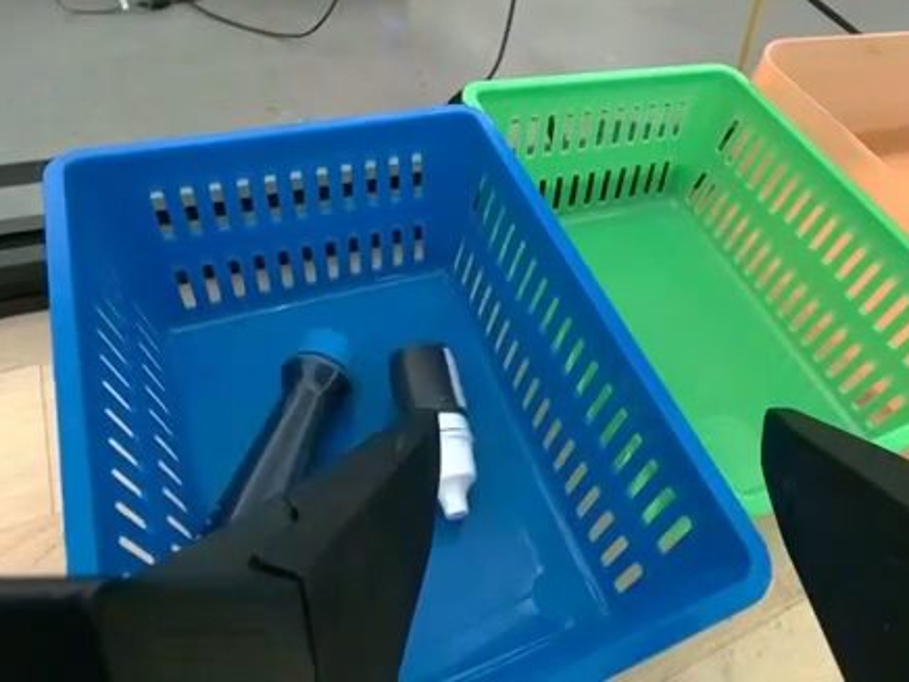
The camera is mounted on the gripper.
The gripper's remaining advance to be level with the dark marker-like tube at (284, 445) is 4.5 cm.
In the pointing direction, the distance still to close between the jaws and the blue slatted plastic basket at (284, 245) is 9.4 cm.
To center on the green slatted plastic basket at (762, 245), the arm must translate right.
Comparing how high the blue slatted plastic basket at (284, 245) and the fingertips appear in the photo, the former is higher.
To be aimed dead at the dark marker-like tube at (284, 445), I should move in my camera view down.
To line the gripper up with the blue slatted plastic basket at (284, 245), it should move 8.4 cm left and 0.7 cm up.
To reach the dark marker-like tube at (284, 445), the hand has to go left.
